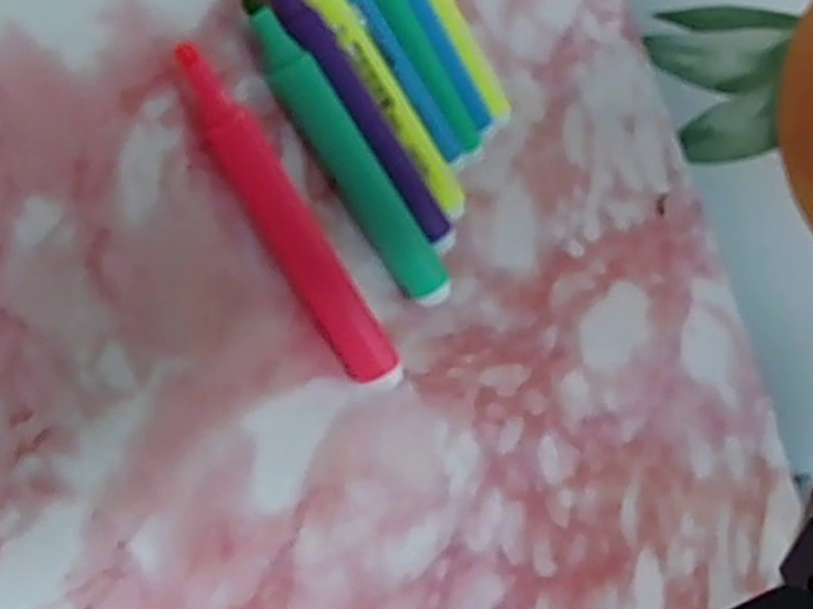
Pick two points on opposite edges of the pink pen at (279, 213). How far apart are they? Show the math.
Real span ≈ 11.7 cm
Endpoints: (176, 47), (381, 377)
Apparent span = sqrt((381 - 176)^2 + (377 - 47)^2) = 388 px
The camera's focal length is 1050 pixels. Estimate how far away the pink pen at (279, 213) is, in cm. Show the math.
Depth = focal length * real span / apparent span = 1050 * 11.7 / 388 = 31.7 cm
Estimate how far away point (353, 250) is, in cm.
34.0
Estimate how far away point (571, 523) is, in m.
0.42
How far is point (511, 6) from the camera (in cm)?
48.9
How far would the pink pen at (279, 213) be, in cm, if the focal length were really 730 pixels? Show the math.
Depth = focal length * real span / apparent span = 730 * 11.7 / 388 = 22.0 cm
